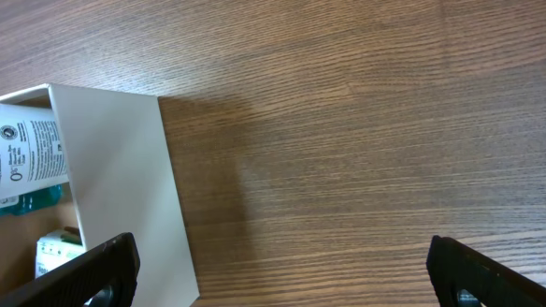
The lateral shift required before the jaws line up with the blue mouthwash bottle at (20, 204) is 0.235 m to the left.
Seen from the wrist camera, the white Pantene tube at (30, 169) is offset from the fingertips by 0.156 m to the left.
Depth-wise, along the approach, the white Pantene tube at (30, 169) lies in front of the fingers by 0.082 m.
